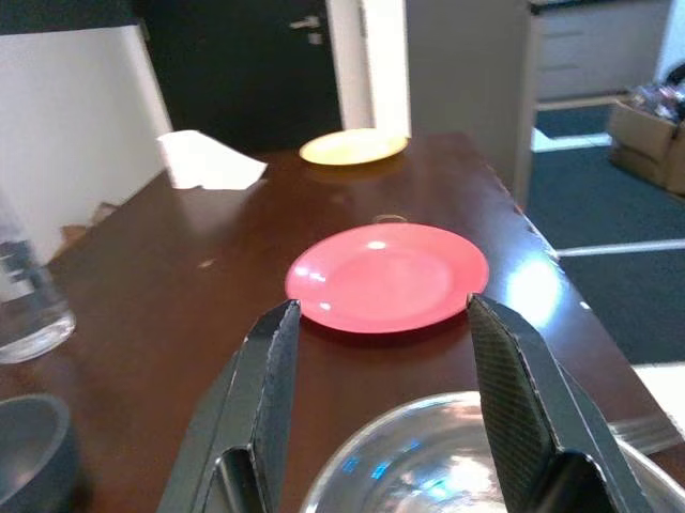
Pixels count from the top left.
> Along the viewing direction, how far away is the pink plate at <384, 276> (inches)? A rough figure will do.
Its depth is about 19 inches.
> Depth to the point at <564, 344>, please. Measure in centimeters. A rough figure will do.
Roughly 36 centimeters from the viewpoint.
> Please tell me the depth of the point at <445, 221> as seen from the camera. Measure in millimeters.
Its depth is about 570 millimeters.
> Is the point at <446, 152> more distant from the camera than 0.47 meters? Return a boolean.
true
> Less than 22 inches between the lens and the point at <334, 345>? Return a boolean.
true
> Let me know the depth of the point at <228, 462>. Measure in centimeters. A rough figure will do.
About 6 centimeters from the camera.
